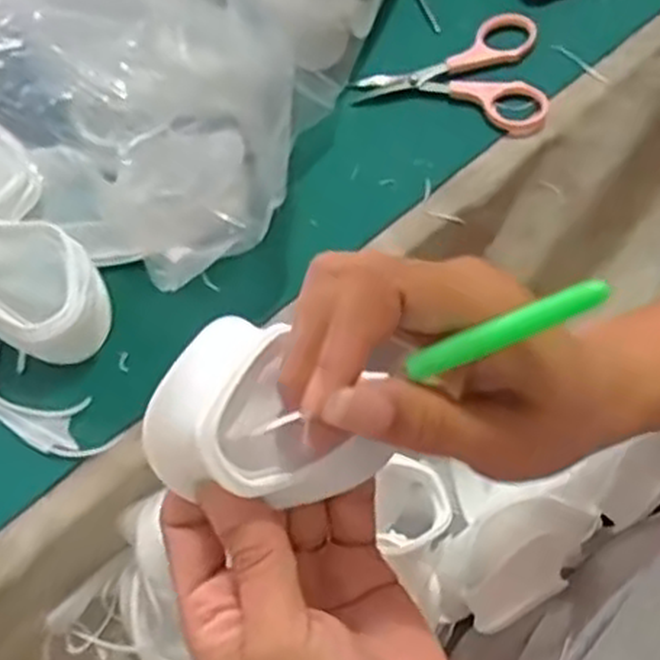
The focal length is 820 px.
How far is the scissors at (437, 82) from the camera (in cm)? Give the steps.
Edges: (350, 86), (525, 59)
Physical size parallel to the image plane ≈ 10.0 cm
Size in the image = √((525 - 350)² + (86 - 59)²) = 177 px
Distance from the camera = focal length · physical size / size in the image = 820 · 10.0 / 177 = 46.3 cm
